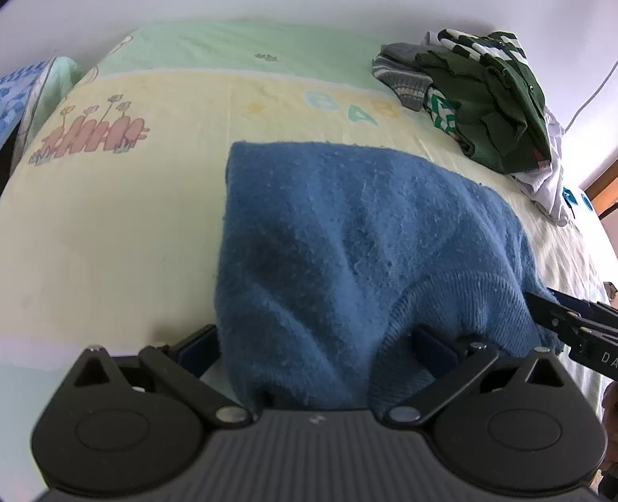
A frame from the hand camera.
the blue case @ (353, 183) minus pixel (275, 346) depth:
no blue case visible
blue knitted sweater pixel:
(350, 239)
spatial distance pixel (460, 40) to pixel (197, 351):
0.524 m
